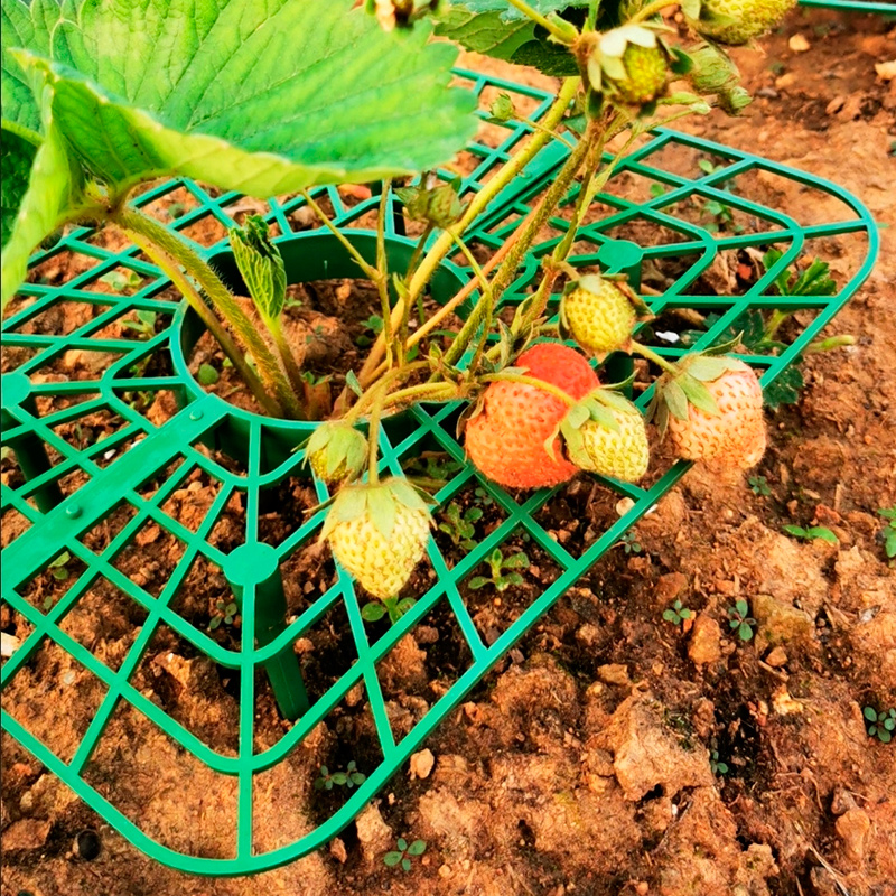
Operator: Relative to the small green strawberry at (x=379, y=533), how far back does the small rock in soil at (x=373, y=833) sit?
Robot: I'd say 59 millimetres.
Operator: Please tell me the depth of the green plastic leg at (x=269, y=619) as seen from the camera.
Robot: The camera is 397 millimetres from the green plastic leg at (x=269, y=619).
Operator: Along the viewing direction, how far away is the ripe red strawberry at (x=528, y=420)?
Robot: 378 millimetres, roughly.
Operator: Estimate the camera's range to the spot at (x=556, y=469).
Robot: Close to 391 millimetres.
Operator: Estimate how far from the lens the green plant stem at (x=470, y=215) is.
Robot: Looks like 395 millimetres.
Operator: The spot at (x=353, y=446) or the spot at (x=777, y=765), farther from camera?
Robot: That would be the spot at (x=777, y=765).
